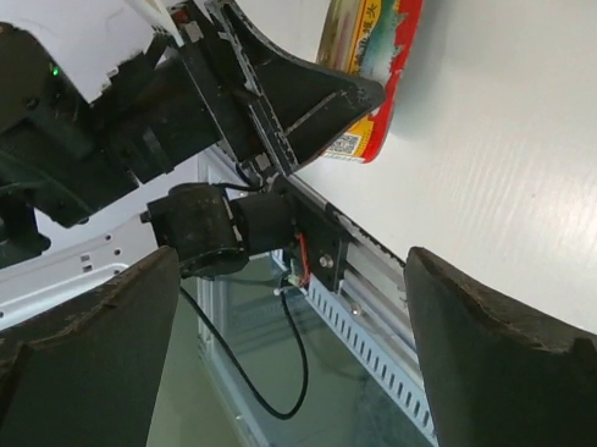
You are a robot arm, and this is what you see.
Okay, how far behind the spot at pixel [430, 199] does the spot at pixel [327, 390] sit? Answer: About 20.1 cm further away.
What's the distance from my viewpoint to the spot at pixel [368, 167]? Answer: That's 39.8 cm.
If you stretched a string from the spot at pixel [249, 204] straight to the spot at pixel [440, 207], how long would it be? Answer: I'd say 21.3 cm.
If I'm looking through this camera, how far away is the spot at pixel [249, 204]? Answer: About 48.7 cm.
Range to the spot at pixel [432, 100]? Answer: 32.1 cm or so.
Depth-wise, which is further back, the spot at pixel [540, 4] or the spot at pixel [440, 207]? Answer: I'd go with the spot at pixel [440, 207].
